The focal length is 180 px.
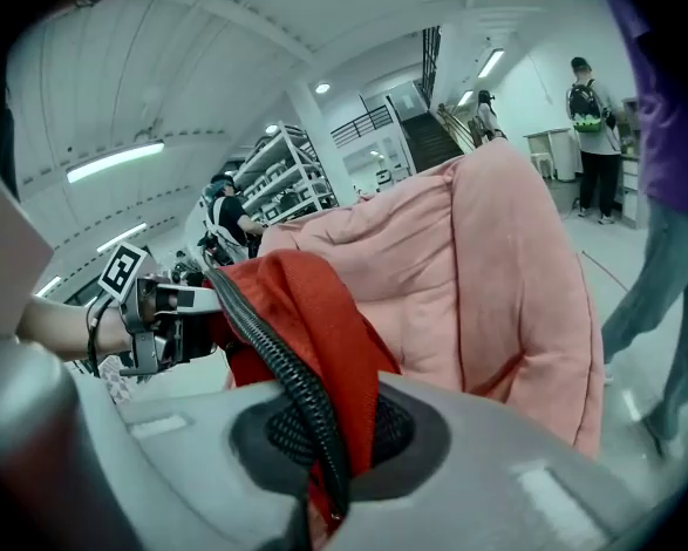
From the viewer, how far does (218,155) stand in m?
2.570

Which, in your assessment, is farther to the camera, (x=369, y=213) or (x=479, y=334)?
(x=369, y=213)

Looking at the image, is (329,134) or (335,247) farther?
(329,134)

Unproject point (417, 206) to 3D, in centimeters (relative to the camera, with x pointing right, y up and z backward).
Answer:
(12.8, 12.0, -28.9)

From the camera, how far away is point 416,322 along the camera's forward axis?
29.8 cm

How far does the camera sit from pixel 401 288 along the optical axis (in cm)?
32.4

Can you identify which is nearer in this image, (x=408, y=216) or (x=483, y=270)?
(x=483, y=270)

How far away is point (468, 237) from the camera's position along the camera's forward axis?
24.0 centimetres

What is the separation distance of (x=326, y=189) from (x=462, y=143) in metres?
3.650

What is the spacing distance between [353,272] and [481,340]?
254 mm

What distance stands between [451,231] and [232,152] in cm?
409.3

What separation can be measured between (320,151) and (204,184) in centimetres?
322.5

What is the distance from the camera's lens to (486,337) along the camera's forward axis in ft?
0.650

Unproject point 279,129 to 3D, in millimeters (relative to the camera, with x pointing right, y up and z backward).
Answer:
(-758, 1761, -1734)

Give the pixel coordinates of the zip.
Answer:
(298, 383)

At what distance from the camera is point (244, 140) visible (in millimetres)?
2515

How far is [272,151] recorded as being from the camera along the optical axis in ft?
6.351

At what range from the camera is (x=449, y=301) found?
27.8 centimetres
